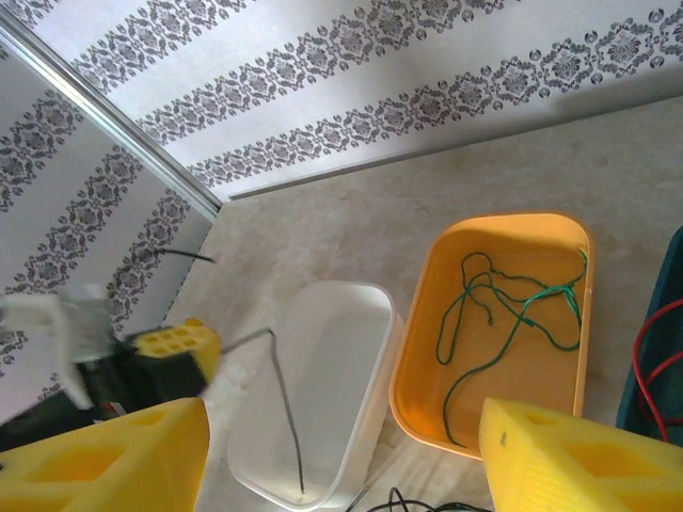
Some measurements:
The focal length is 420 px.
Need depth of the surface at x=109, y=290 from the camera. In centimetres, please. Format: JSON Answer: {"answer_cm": 79.3}
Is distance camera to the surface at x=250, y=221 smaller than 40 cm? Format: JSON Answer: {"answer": false}
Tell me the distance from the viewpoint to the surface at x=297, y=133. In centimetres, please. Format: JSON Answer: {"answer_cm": 73.2}
